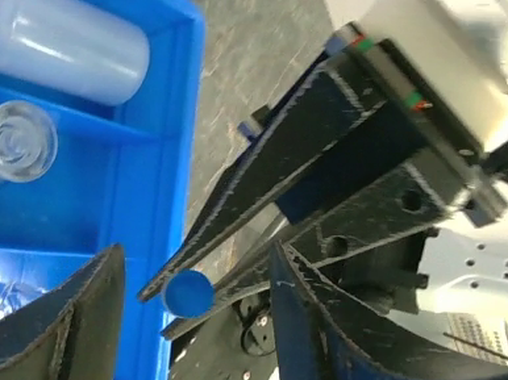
Input: Which way should I push the white squeeze bottle located at <24, 29> to get it closer to the small blue cap located at <187, 292>: right or left, from the camera's view?
Output: right
Input: A cursor meant for the small blue cap located at <187, 292> was placed on the white squeeze bottle located at <24, 29> by mistake. Which direction, as seen in this photo, corrects it: right or left?
Output: right
Input: In a camera frame with z pointing forward, is the z-offset from the white squeeze bottle located at <24, 29> to the small blue cap located at <187, 292> negative or positive?
Output: negative
